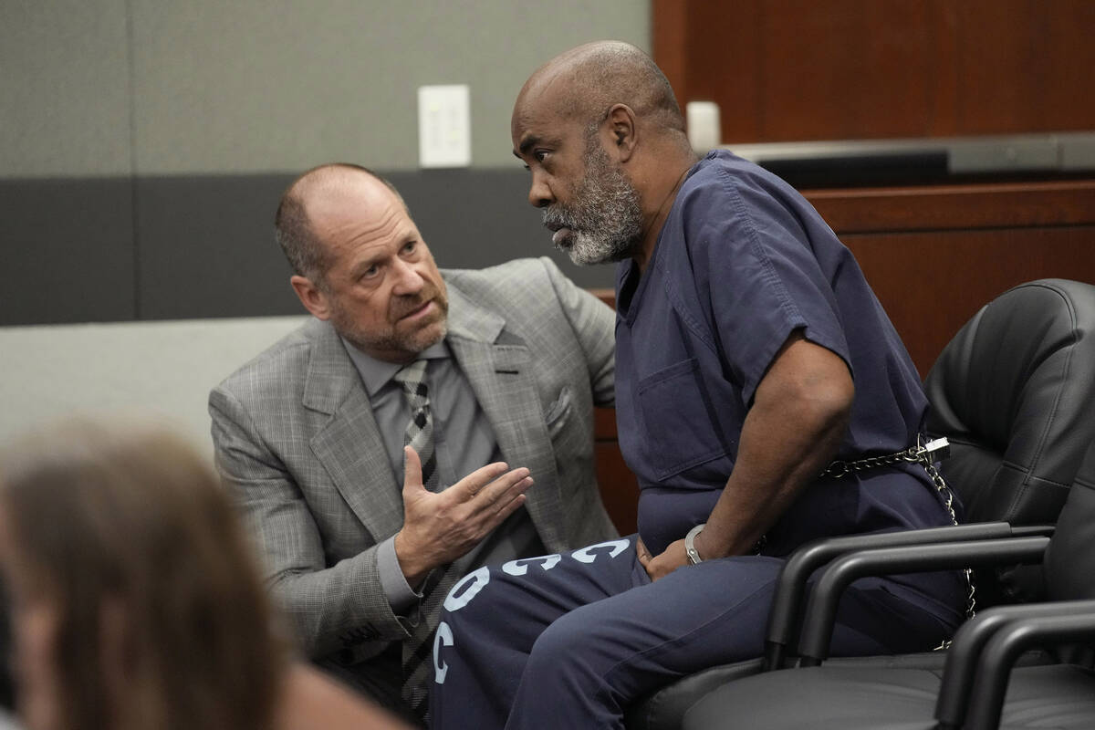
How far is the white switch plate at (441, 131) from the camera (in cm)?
489.4
